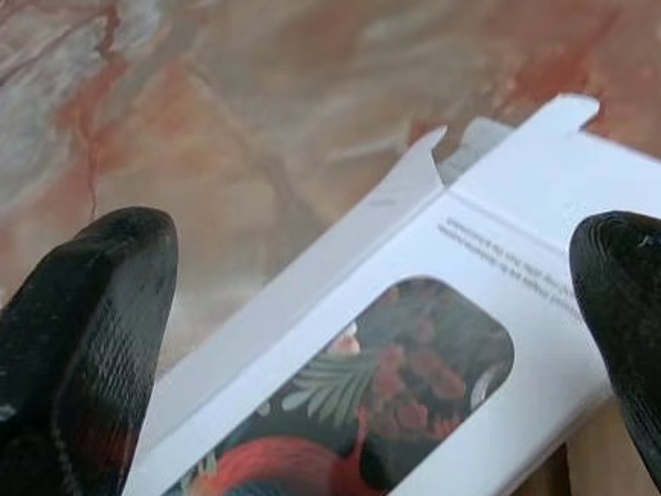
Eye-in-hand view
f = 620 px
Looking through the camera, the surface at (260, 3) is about 35.2 centimeters away.
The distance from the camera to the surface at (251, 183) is 25.0 centimeters.
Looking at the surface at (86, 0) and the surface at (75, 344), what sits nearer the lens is the surface at (75, 344).
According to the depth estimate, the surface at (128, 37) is 40.3 centimeters from the camera.
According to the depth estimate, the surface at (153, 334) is 9.1 centimeters from the camera.
